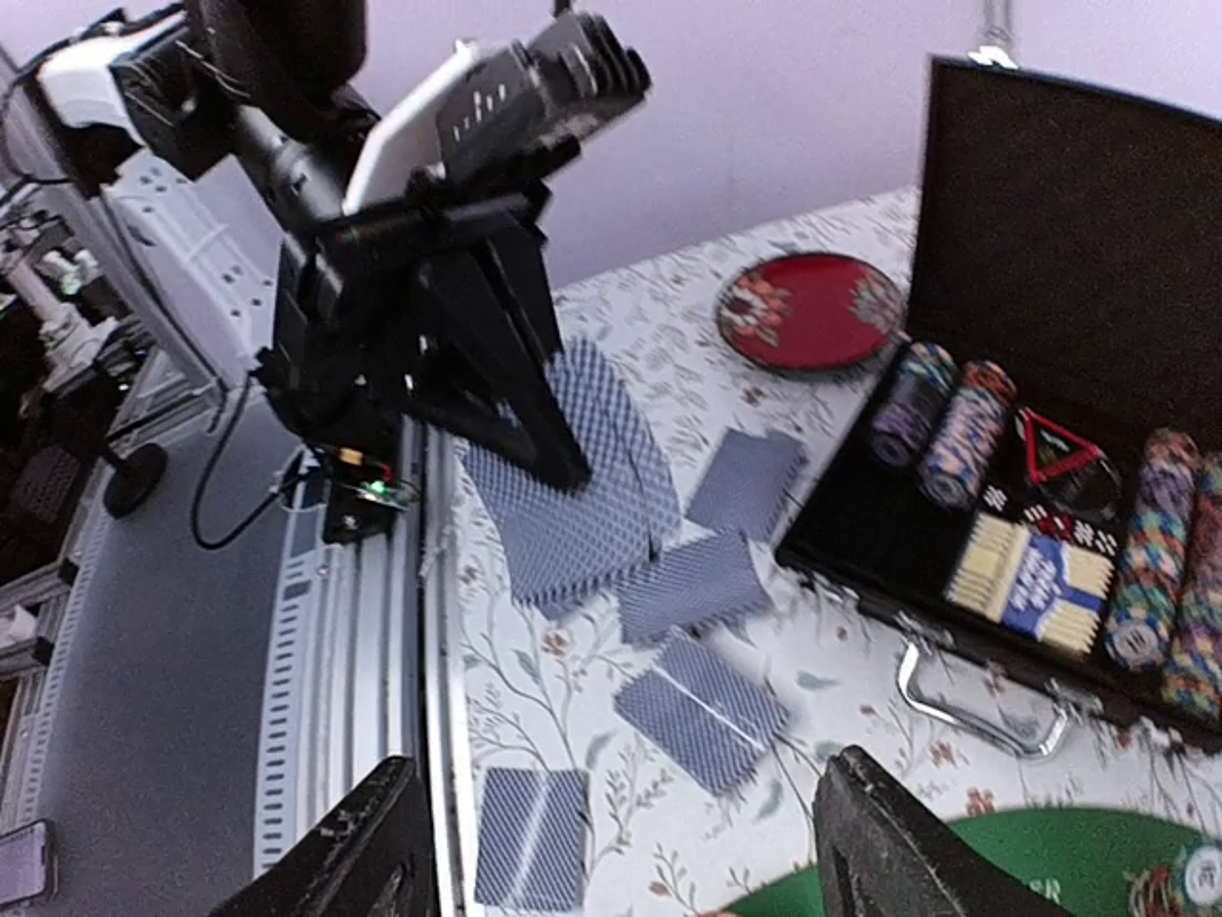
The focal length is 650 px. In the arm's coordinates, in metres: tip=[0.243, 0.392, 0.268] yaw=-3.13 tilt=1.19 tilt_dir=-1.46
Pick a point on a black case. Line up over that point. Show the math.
Black case: at (1066, 266)
Spot straight below the gripper: (749, 884)
Error right in the image ≈ 0.270 m
Error up in the image ≈ 0.292 m
Image right, in the arm's axes = (cos(yaw), sin(yaw)) = (cos(-3.13), sin(-3.13)) = (-1.000, -0.012)
Image up, in the arm's axes = (-sin(yaw), cos(yaw)) = (0.012, -1.000)
Move = error right · image right + error up · image up = 0.270 · (-1.000, -0.012) + 0.292 · (0.012, -1.000) = (-0.266, -0.295) m
New position = tip + move = (0.243, 0.392) + (-0.266, -0.295) = (-0.023, 0.097) m
Distance to move = √((-0.266)² + (-0.295)²) = 0.397 m
Lined up to begin with (within 0.02 m)? 0.397 ≥ 0.02, so no
